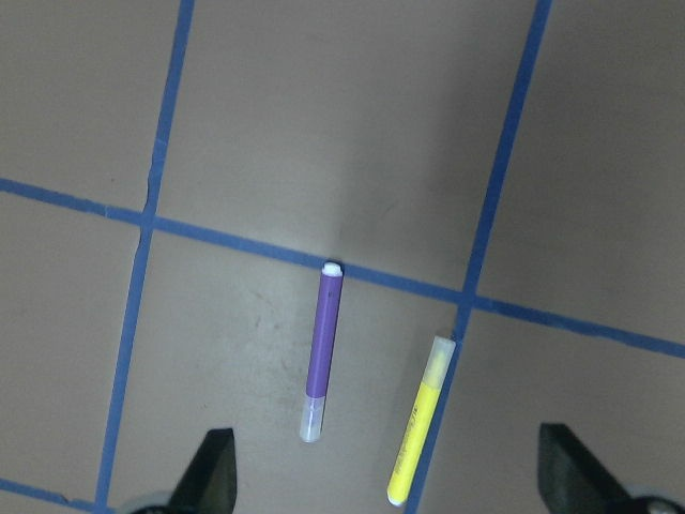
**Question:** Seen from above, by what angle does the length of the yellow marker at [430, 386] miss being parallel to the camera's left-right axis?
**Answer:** 75 degrees

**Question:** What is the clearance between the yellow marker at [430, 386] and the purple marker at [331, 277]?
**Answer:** 6.0 cm

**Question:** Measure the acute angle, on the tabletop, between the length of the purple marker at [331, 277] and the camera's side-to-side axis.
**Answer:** 82 degrees

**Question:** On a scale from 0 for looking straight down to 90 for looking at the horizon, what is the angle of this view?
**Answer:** 8 degrees

